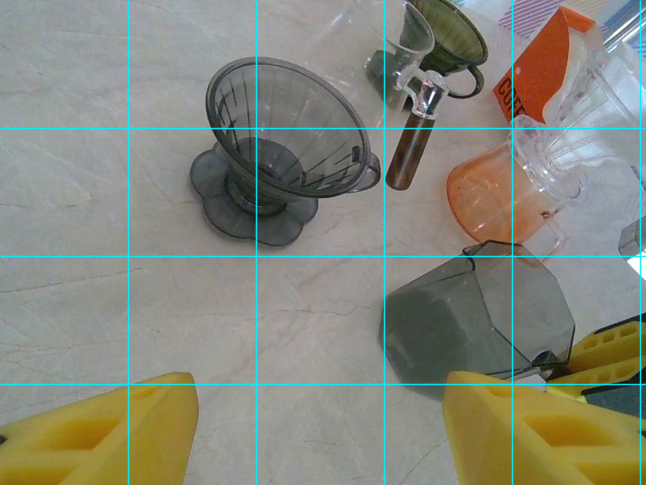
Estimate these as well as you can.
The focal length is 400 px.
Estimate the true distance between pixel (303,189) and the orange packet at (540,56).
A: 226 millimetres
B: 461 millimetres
B

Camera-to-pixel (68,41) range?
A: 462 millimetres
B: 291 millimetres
B

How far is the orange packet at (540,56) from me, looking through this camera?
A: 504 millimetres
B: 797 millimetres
A

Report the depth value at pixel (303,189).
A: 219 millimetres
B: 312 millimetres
A

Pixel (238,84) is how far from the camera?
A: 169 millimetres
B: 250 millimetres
B

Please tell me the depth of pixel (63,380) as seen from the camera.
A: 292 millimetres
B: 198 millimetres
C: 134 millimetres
B

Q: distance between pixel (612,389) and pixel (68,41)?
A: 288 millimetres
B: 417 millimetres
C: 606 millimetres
B

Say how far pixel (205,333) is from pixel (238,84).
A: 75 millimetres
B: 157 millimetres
B

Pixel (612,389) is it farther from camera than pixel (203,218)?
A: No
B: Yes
A

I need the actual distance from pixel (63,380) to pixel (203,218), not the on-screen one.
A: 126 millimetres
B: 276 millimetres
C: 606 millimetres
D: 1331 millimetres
A

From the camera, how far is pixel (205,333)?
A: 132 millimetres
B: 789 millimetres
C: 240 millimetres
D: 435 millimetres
C

